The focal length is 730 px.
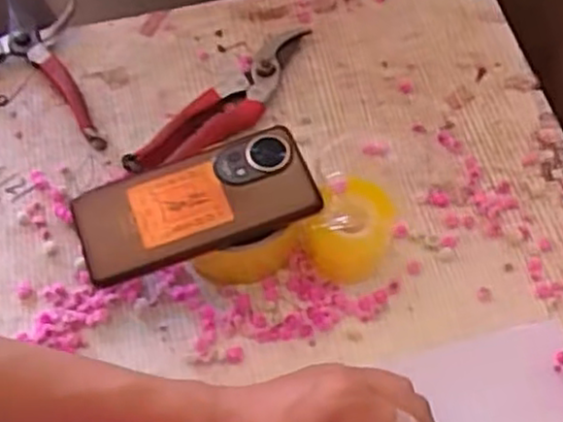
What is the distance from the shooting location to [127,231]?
0.491 m

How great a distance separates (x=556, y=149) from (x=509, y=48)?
0.362ft

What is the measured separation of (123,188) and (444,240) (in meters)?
0.235

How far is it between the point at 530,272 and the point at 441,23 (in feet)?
0.782

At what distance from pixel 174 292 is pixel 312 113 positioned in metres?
0.193

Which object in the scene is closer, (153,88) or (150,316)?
(150,316)

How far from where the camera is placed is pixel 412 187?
1.848 feet

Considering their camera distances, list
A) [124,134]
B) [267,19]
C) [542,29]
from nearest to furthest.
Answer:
[124,134]
[267,19]
[542,29]

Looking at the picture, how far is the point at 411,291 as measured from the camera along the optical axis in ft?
1.722

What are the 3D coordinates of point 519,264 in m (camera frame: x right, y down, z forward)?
(0.171, 0.039, 0.534)

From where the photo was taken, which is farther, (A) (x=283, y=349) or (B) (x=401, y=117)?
(B) (x=401, y=117)

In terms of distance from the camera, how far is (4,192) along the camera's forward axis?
57.2 cm

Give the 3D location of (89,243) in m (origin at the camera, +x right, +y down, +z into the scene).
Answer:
(-0.131, 0.022, 0.491)

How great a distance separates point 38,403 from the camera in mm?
392

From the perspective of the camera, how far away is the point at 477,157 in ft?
1.896

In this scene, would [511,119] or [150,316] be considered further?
[511,119]

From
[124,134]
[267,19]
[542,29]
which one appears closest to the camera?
[124,134]

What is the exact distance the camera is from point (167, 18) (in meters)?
0.656

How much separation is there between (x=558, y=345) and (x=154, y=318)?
0.276m

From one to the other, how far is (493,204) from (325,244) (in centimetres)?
14.4

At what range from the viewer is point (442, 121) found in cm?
60.1

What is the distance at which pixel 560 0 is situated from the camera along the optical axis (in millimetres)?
1138

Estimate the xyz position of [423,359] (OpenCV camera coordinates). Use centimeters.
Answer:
(9.6, 10.1, 49.7)
